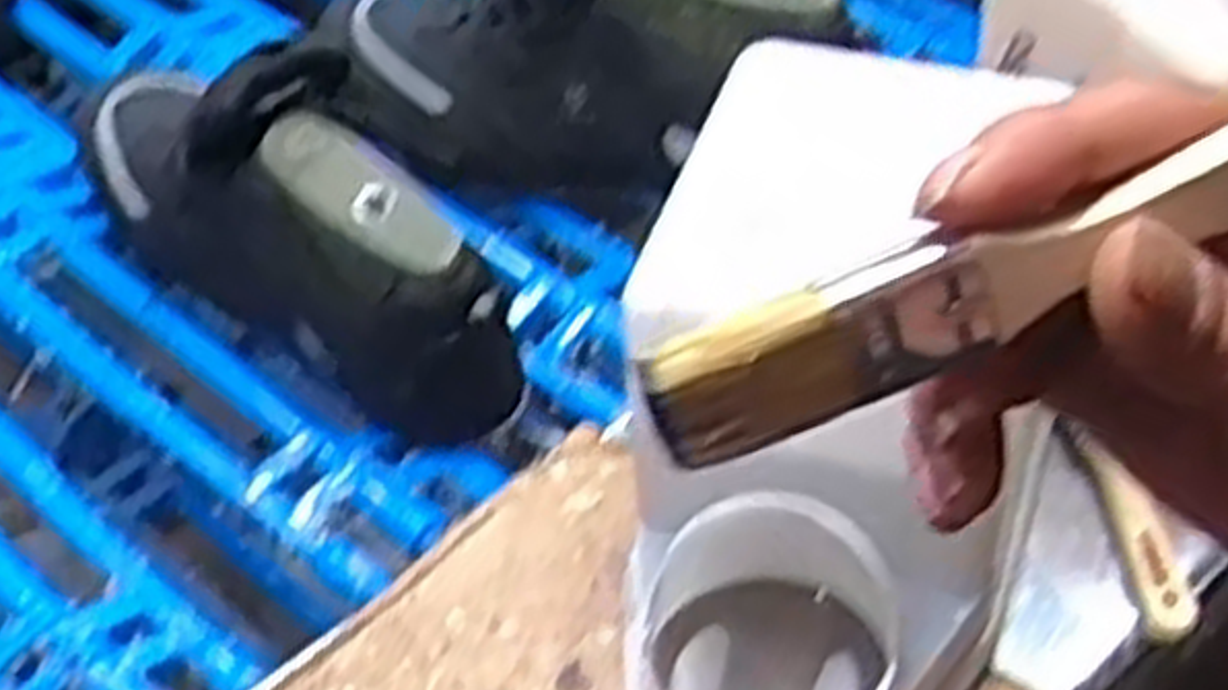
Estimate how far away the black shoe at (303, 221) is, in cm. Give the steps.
Edges: (178, 74), (439, 449)
Physical size across the view: about 20.8 cm
Size in pixels = sqrt((439 - 178)^2 + (449 - 74)^2) = 457 px
Focal length: about 1640 px
Depth = focal length * physical size / size in pixels = 1640 * 20.8 / 457 = 74.6 cm
